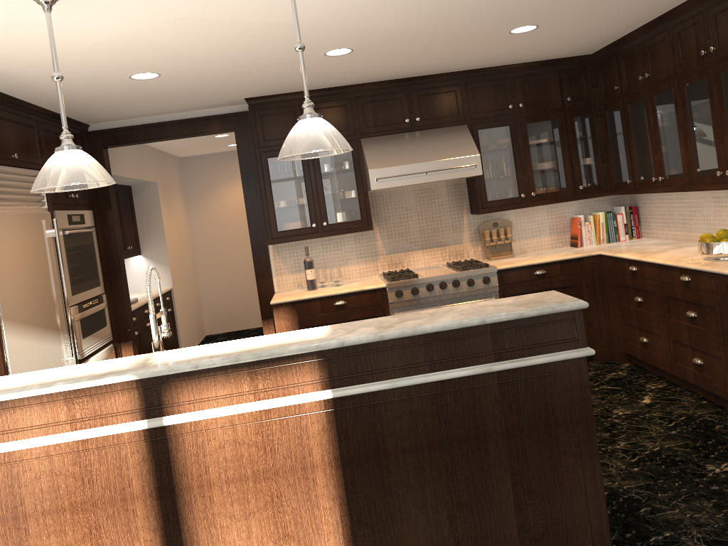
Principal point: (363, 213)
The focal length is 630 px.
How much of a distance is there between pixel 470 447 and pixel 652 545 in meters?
0.96

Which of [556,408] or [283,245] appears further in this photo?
[283,245]

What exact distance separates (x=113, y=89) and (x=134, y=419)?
270 centimetres

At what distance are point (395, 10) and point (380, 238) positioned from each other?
2645mm

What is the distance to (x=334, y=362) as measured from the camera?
2.36m

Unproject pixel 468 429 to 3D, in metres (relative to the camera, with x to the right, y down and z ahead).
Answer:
(0.40, 0.83, 2.40)

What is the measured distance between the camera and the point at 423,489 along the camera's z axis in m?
2.39

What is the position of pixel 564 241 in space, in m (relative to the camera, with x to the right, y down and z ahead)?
(1.86, 0.26, 5.82)

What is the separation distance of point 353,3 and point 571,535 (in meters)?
2.58

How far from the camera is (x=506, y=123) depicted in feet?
17.9

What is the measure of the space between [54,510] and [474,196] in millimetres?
4049

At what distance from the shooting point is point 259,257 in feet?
18.4

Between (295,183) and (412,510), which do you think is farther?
(295,183)

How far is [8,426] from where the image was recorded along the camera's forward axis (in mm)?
2273

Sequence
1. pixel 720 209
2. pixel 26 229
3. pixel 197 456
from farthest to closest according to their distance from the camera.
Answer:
pixel 720 209
pixel 26 229
pixel 197 456

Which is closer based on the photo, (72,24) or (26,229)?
(72,24)

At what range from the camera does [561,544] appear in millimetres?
2434

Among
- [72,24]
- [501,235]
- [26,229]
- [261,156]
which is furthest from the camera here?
[501,235]

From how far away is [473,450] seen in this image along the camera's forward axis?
240 cm

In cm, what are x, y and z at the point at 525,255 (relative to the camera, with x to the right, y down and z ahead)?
(145, 38, 562)

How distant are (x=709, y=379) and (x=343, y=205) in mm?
2963

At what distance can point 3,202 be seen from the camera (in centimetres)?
387

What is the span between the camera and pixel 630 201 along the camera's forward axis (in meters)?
5.84
